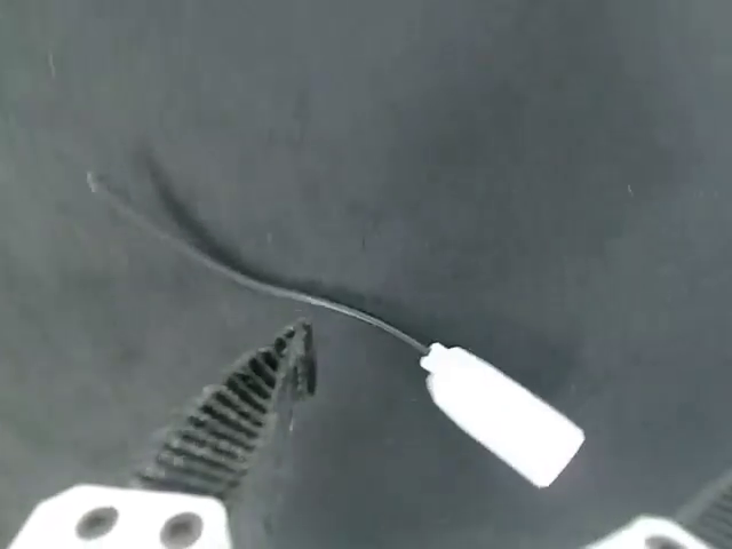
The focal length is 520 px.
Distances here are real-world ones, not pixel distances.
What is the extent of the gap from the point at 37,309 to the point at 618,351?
20.8 centimetres

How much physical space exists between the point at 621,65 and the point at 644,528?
0.524ft

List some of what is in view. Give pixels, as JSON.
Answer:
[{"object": "loose white plug", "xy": [502, 416]}, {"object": "thin black cable", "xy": [229, 269]}]

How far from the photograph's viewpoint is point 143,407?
0.596 ft

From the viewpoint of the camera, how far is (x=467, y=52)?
17.6 cm

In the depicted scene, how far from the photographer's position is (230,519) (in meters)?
0.077

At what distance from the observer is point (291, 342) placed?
0.388 ft

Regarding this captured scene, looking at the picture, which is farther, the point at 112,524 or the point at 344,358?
the point at 344,358

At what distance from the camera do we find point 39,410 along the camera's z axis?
0.180m

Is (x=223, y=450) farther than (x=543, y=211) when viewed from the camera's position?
No

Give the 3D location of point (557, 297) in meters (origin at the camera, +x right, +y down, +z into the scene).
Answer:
(0.073, 0.011, 0.192)

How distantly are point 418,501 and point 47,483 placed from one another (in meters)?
0.133

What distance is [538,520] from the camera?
203 mm

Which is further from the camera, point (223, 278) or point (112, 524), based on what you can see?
point (223, 278)

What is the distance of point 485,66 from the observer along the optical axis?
17.7 centimetres

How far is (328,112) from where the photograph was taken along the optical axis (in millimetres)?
174

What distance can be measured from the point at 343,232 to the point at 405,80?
0.055 metres

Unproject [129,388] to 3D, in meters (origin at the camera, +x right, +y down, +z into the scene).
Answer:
(-0.080, 0.042, 0.180)
